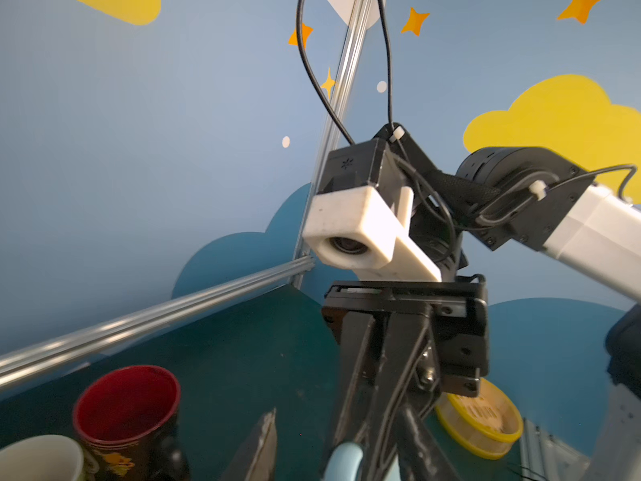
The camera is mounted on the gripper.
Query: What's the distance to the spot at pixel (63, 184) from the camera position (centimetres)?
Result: 36.9 centimetres, roughly.
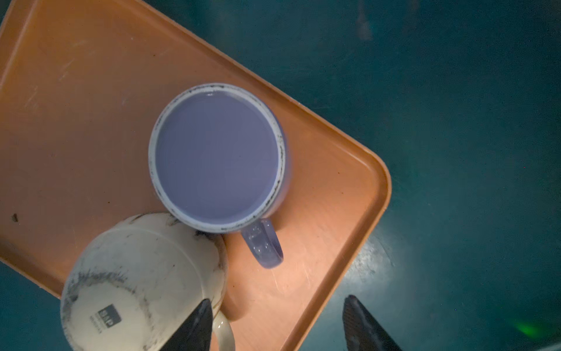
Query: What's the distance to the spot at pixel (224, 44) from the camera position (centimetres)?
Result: 18.5 centimetres, roughly.
